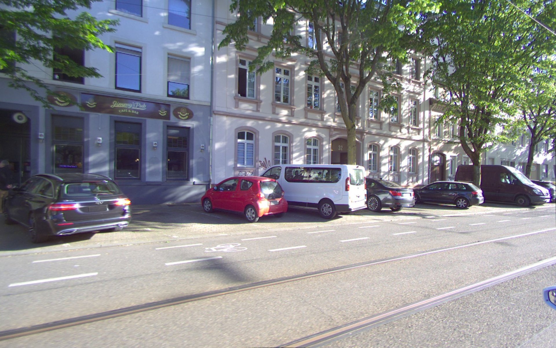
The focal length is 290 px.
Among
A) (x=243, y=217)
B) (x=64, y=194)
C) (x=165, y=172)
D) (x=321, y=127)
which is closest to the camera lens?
(x=64, y=194)

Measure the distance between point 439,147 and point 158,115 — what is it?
22.2 m

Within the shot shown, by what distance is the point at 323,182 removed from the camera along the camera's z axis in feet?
34.8

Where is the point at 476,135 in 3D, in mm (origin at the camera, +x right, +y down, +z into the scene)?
(11846, -2352, 17199)

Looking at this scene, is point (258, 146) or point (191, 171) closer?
point (191, 171)

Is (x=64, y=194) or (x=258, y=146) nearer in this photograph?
(x=64, y=194)

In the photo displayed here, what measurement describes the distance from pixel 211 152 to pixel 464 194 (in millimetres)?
13748

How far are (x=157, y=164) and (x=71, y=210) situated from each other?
720 cm

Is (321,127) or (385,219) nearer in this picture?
(385,219)

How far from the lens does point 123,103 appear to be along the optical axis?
482 inches

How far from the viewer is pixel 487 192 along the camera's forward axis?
19.7 meters

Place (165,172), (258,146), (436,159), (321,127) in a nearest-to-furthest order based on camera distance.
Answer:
(165,172) → (258,146) → (321,127) → (436,159)

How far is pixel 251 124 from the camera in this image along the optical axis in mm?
15402

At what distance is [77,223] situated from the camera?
6.14 m

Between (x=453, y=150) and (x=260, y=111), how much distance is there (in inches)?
756

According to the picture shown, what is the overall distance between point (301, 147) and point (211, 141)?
545cm

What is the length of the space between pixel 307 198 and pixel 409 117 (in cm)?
1769

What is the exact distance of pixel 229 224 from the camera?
8.61 m

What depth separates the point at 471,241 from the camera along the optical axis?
6.55 m

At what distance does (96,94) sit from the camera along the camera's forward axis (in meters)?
11.7

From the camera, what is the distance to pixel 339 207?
33.7 feet

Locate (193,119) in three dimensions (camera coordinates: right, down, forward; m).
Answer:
(-4.20, -2.62, 13.81)

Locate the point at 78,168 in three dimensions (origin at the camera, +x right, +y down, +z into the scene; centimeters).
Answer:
(-827, -30, 1172)
